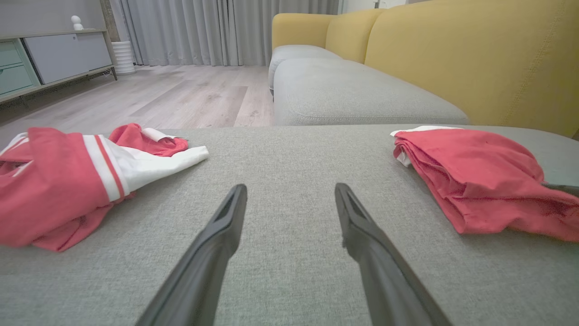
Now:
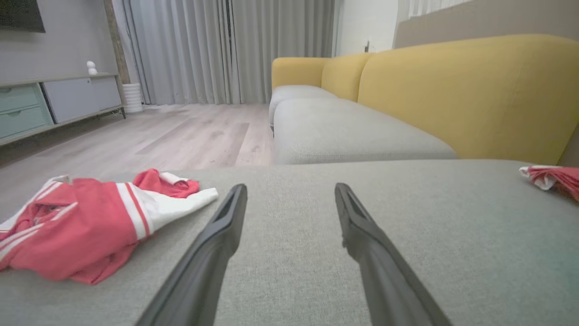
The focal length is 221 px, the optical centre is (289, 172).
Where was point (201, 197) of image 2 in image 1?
[189, 155]
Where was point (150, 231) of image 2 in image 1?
[125, 191]
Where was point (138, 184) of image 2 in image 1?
[116, 139]
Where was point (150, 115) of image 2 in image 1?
[142, 76]
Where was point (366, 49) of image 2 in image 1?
[376, 5]
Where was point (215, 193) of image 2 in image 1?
[205, 151]
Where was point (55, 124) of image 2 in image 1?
[42, 85]
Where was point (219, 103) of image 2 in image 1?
[215, 64]
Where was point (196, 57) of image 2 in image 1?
[189, 12]
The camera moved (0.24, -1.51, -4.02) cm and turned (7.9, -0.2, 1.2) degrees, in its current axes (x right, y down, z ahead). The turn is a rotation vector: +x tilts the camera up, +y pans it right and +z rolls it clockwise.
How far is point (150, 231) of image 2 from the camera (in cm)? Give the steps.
Match in image 1: (125, 191)
Lens distortion: small
Corrected for the turn = (125, 191) rotated by (-7.9, 0.2, -1.2) degrees = (123, 226)
Shift in x = 123 - 150 = -27 px
Pixels from centre = 123 - 289 = -166 px
Depth = (focal length * move right - pixels from centre * move ahead) / shift = (221 * 0.24 - (-166) * (-4.02)) / (-27) = (53.04 - 667.32) / (-27) = -614.28 / (-27) = 22.8 cm
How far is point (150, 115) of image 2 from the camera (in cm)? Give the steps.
Match in image 1: (142, 76)
Lens distortion: small
Corrected for the turn = (142, 76) rotated by (-7.9, 0.2, -1.2) degrees = (148, 113)
Shift in x = 148 - 150 = -2 px, too small to triangulate
Estimated depth: about 278.2 cm
